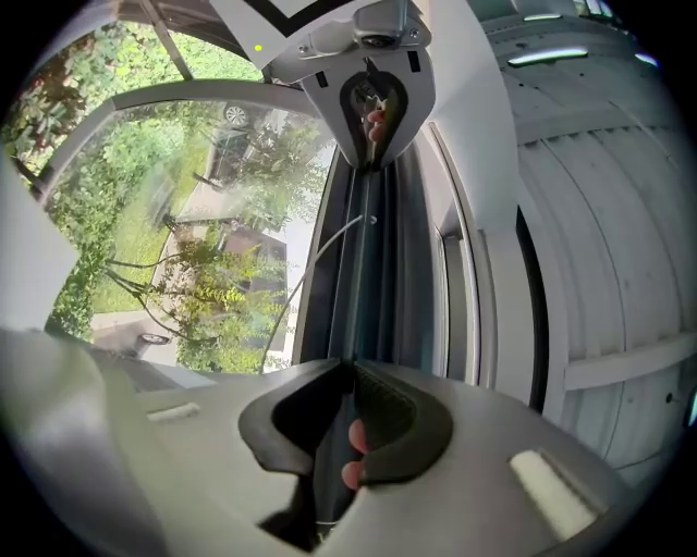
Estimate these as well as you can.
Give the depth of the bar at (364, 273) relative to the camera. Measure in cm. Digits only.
12
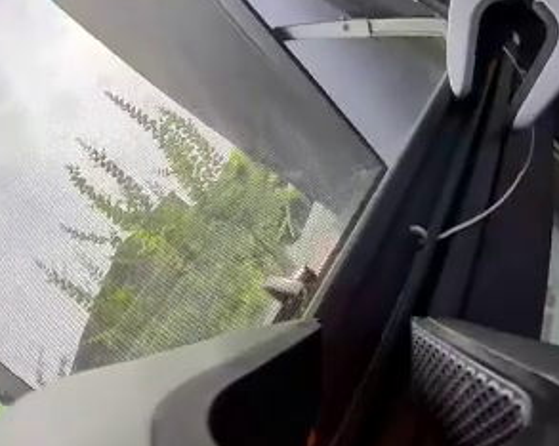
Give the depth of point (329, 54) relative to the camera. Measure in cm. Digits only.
46
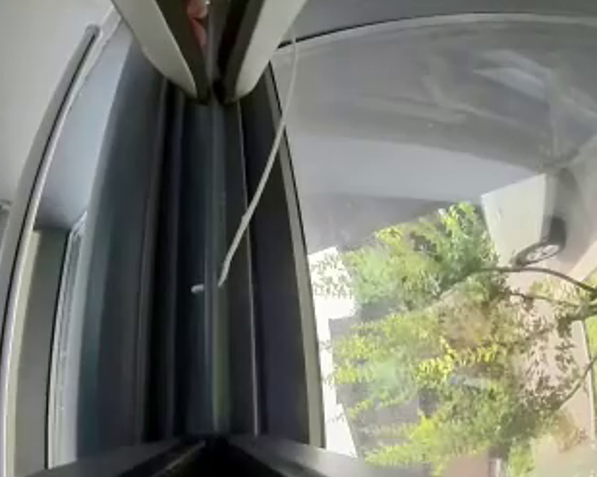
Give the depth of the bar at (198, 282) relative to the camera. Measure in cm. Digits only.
12
